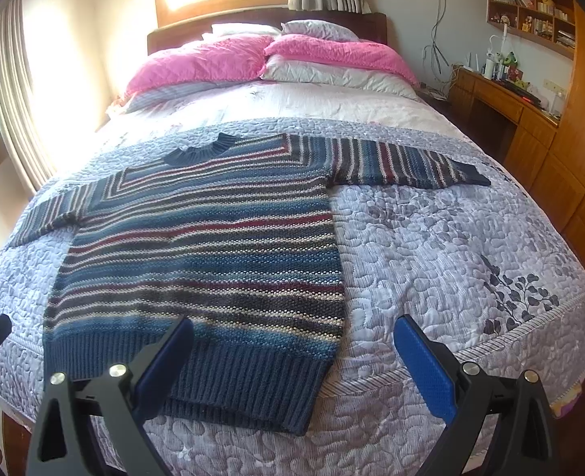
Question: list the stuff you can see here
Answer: bed, quilted bedspread, striped sweater, pillows, curtain, wooden desk, shelf, cables, gripper jaws

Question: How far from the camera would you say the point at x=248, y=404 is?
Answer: 20.0 centimeters

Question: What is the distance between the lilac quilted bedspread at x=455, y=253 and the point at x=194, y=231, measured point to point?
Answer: 39.2 centimeters

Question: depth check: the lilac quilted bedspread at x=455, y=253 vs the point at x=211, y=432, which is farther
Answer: the lilac quilted bedspread at x=455, y=253

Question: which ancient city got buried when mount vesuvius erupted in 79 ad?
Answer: pompeii was buried by that eruption, along with nearby herculaneum.

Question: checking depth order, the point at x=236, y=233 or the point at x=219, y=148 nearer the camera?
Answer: the point at x=236, y=233

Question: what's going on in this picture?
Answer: a robot gripper's dark jaws with blue pads are over a bed where a piece of knitwear is laid out, with pillows at the far end and a wooden desk to the right.

